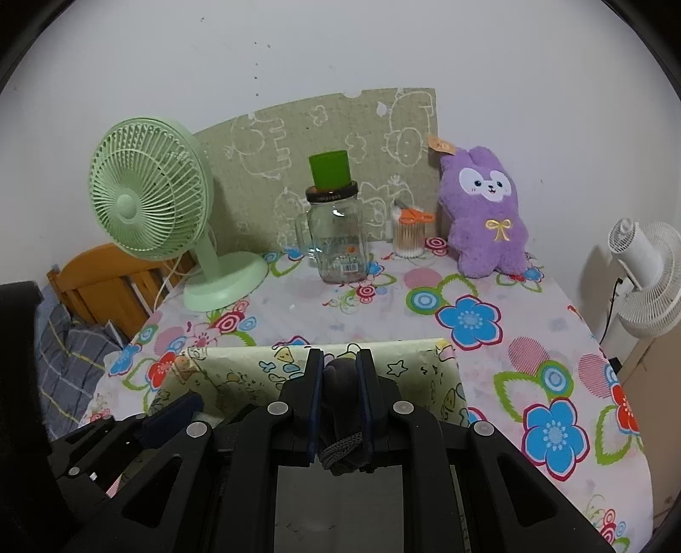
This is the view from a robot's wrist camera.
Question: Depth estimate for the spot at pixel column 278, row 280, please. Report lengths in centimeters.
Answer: Looks like 42.6 cm.

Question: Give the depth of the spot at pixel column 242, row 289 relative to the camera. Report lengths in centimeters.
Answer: Around 40.8 cm.

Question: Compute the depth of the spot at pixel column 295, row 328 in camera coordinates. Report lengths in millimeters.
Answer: I'd estimate 326 mm.

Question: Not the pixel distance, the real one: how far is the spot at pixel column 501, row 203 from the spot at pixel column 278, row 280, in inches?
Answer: I'd say 14.6 in.

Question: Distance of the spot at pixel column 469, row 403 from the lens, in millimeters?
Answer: Its depth is about 200 mm.

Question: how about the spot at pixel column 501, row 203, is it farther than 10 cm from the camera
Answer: yes

